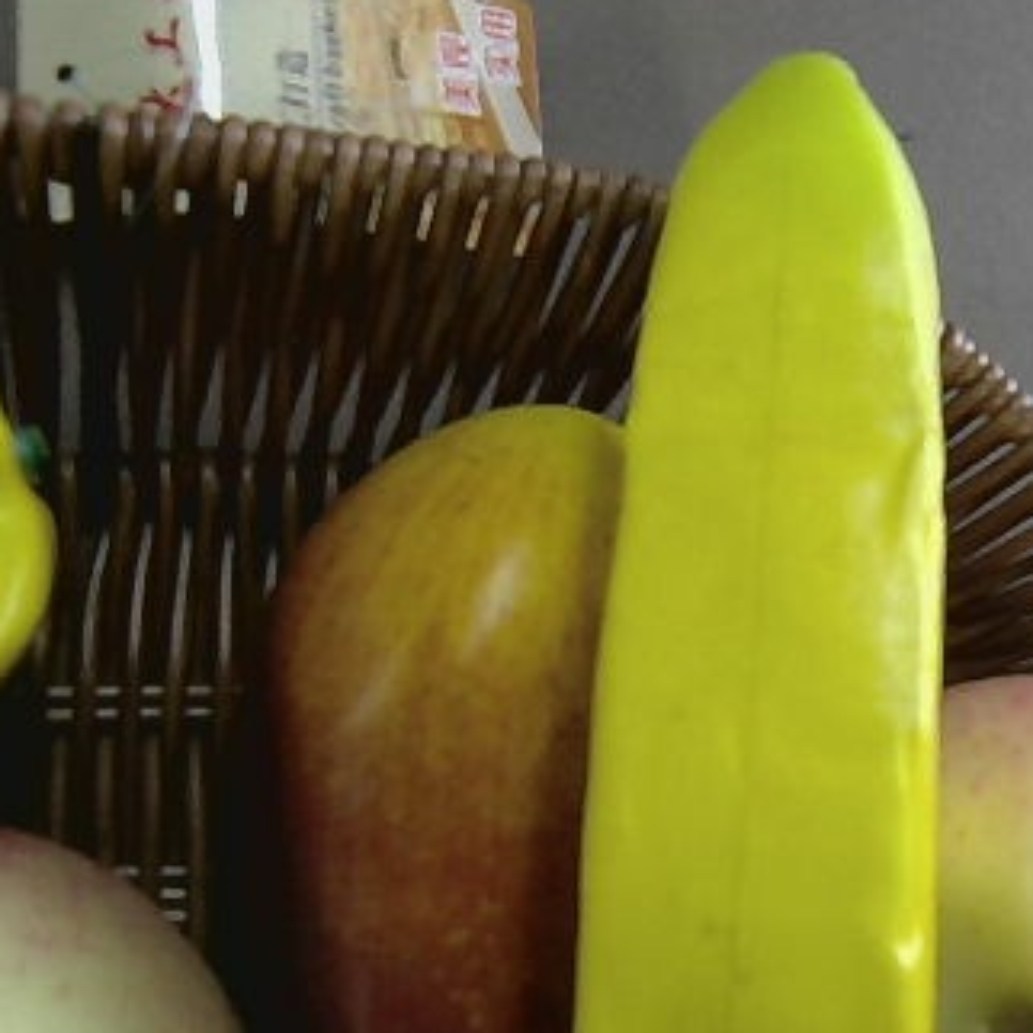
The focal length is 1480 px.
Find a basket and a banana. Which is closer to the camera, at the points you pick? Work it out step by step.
Basket: at (287, 251), depth ≈ 17.7 cm
Banana: at (765, 797), depth ≈ 13.0 cm
Comparison: 13.0 < 17.7
Closer: banana
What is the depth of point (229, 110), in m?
0.201
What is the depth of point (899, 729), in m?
0.133
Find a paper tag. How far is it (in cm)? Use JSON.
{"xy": [287, 30], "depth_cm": 20.7}
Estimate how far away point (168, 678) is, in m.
0.196
